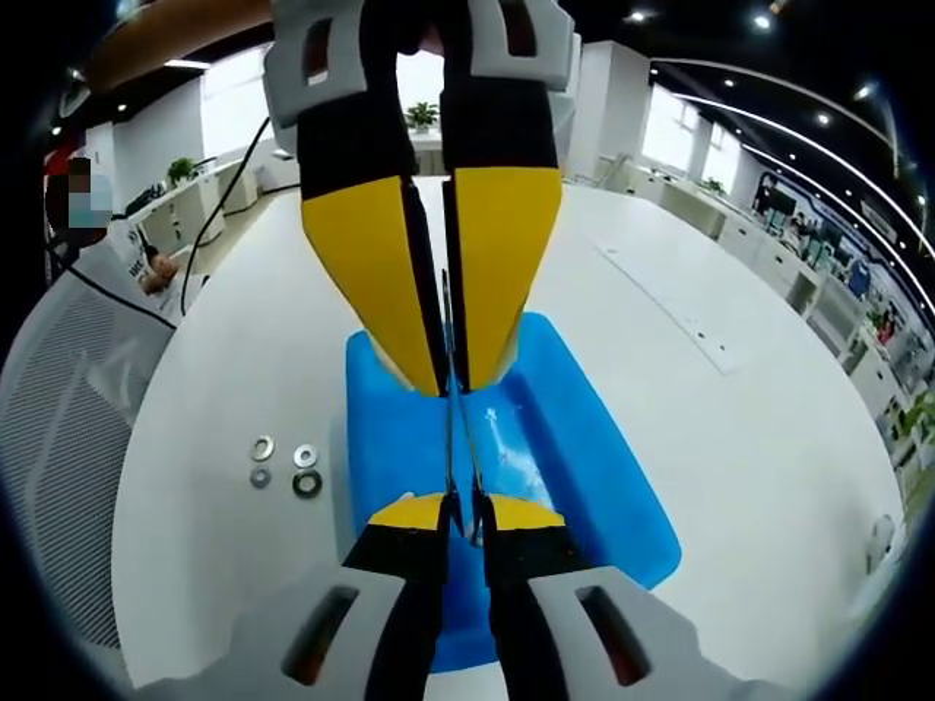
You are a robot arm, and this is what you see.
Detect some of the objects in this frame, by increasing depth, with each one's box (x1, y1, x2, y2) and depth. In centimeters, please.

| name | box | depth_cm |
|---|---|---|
| metal washer | [250, 466, 272, 489] | 14.6 |
| metal washer | [251, 435, 275, 461] | 16.0 |
| metal washer | [294, 444, 317, 469] | 16.2 |
| blue plastic tray | [346, 313, 681, 672] | 18.3 |
| green potted plant | [406, 102, 438, 133] | 241.9 |
| white cabinet | [627, 166, 665, 204] | 258.0 |
| white cabinet | [216, 161, 259, 215] | 281.5 |

